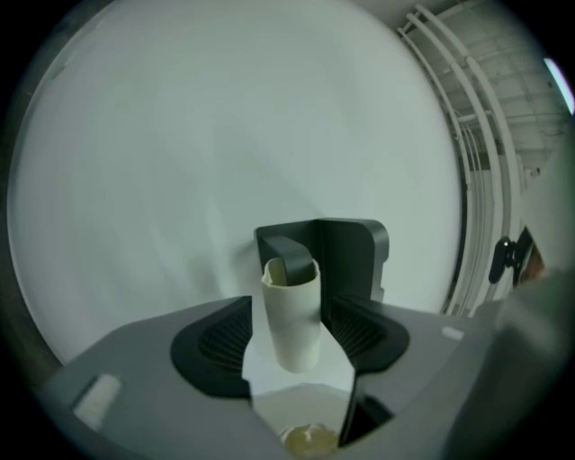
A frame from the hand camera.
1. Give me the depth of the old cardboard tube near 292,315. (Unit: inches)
2.9 in.
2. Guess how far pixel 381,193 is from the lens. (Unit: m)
0.178 m.
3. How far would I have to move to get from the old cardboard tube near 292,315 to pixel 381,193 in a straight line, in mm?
205 mm.
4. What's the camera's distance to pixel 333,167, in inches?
6.2 in.
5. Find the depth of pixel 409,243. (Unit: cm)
20.2 cm.
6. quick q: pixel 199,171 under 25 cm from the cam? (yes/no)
Yes.
